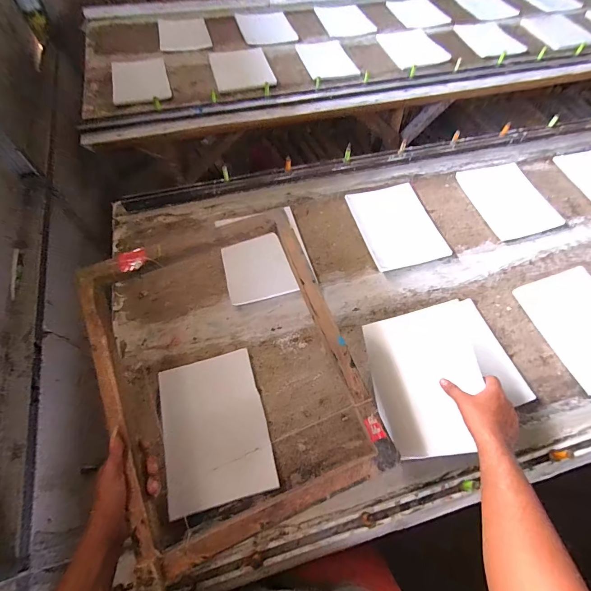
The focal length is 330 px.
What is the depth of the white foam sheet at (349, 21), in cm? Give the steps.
Opposite edges: (314, 8), (376, 31)
Physical size ≈ 29.9 cm
Size in pixels = √((376 − 314)² + (31 − 8)²) = 66 px
Distance = focal length × physical size / size in pixels = 330 × 29.9 / 66 = 149.5 cm
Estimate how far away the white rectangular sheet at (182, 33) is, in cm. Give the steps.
Opposite edges: (158, 36), (209, 34)
Physical size ≈ 21.2 cm
Size in pixels = √((209 − 158)² + (36 − 34)²) = 51 px
Distance = focal length × physical size / size in pixels = 330 × 21.2 / 51 = 137.2 cm
